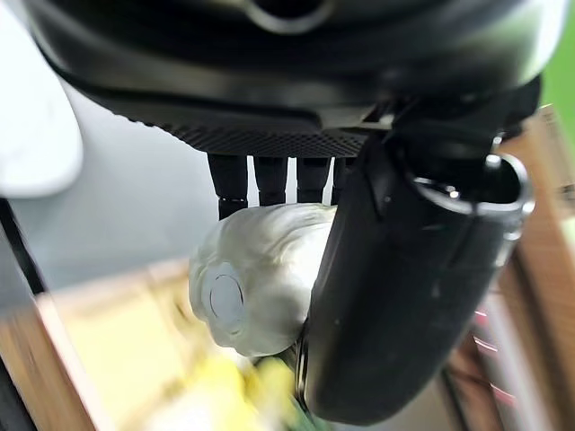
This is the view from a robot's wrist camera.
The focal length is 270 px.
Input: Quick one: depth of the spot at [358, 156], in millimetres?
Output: 57 millimetres
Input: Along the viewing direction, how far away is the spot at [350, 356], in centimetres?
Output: 6 centimetres
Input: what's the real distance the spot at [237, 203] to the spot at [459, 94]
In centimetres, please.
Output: 12 centimetres
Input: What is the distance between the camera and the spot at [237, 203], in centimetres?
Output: 15 centimetres
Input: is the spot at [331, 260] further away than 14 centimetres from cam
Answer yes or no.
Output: no
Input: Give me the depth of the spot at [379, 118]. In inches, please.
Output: 2 inches
